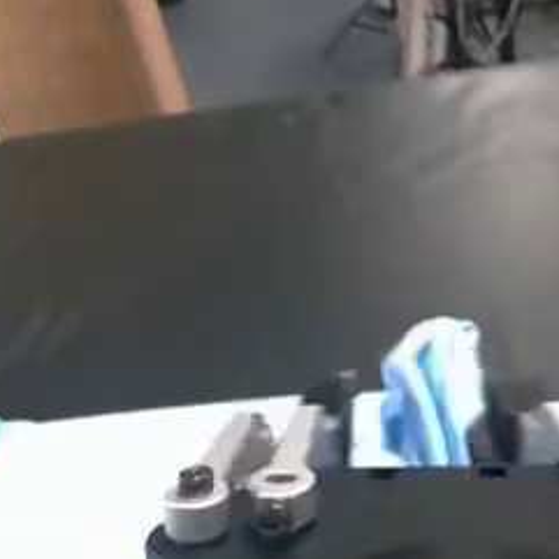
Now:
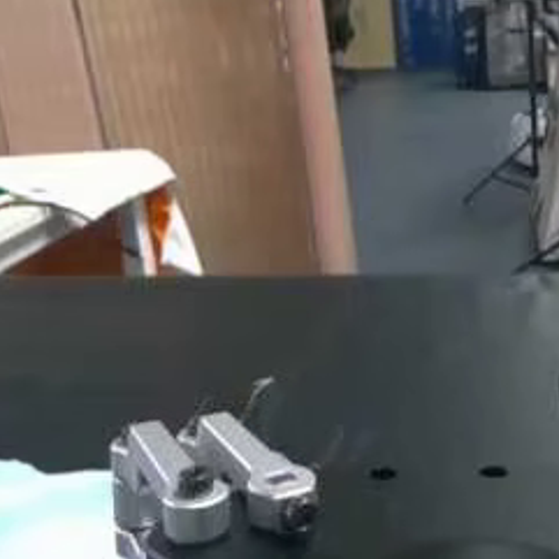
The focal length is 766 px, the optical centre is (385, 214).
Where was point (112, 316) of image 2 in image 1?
out of view
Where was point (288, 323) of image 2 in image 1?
[11, 191]
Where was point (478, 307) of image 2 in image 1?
[249, 138]
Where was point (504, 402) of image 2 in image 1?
[258, 246]
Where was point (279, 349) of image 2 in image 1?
out of view
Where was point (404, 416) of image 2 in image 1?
[129, 283]
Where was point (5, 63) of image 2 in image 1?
out of view
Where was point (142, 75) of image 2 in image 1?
out of view
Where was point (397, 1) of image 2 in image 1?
out of view
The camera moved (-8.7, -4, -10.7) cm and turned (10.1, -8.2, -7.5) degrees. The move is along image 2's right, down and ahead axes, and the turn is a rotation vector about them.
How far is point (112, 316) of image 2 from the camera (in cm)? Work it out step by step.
In image 1: out of view, so can't triangulate
Estimated depth ≈ 65.0 cm
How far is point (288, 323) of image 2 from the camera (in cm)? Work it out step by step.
In image 1: (11, 191)
Lens distortion: small
Without the rotation = (11, 191) rotated by (-10.1, 8.2, 7.5) degrees = (134, 285)
Disparity in x = 134 − 288 = -154 px
Pixels from centre = 134 − 385 = -251 px
Depth = (focal length × move right − pixels from centre × move ahead) / disparity = (766 × (-8.7) − (-251) × (-10.7)) / (-154) = (-6664.2 − 2685.7) / (-154) = -9349.9 / (-154) = 60.7 cm
